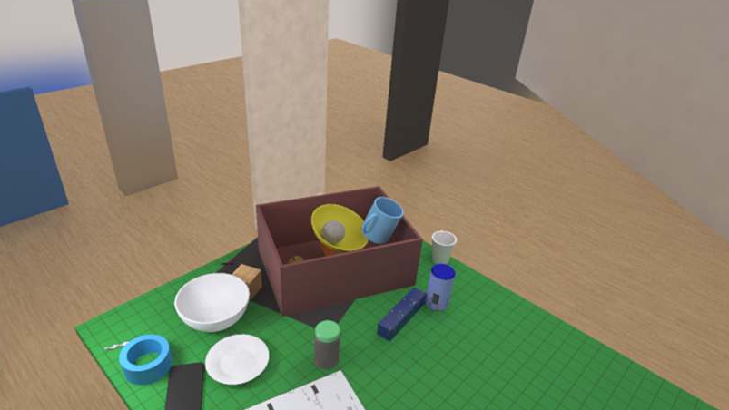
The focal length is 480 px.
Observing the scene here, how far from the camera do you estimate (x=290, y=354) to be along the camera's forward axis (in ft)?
3.862

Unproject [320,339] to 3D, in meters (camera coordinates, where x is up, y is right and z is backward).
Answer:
(-0.308, -0.099, -1.093)

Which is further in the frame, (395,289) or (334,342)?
(395,289)

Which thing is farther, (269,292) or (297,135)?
(297,135)

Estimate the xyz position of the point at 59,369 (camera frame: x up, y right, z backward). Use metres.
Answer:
(-0.723, -1.337, -2.090)

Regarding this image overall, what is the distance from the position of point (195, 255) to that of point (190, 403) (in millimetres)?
1868

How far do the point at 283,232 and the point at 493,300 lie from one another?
2.168 ft

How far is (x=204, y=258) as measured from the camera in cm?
278.5

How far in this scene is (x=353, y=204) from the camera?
1546 millimetres

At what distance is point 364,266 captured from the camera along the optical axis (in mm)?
1296

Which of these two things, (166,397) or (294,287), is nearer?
(166,397)

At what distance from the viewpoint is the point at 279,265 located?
3.921 ft

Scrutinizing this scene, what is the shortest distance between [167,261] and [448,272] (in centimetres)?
198.6

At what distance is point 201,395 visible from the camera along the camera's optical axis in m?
1.060

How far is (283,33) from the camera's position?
8.318ft

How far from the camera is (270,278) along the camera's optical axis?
1.375 m

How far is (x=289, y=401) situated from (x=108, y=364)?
43.9 cm
